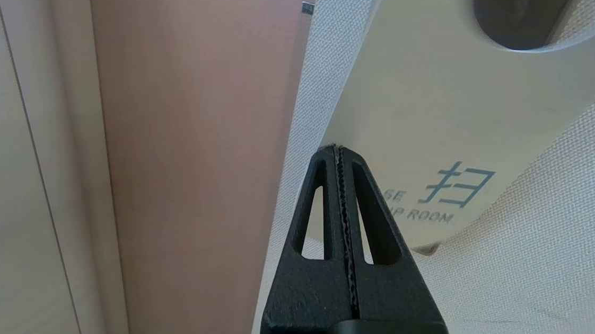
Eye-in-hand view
Operator: Estimate the extra distance from the camera to the spot at pixel (x=237, y=102) compared with the spot at pixel (x=562, y=290). (Unit: millimetres)
Robot: 174 millimetres
Operator: Can you tell how far the spot at pixel (x=471, y=303) is from the camera in millimetres?
Robot: 200 millimetres
Operator: What's the depth to the spot at pixel (x=206, y=83) in millimetres?
Robot: 358 millimetres
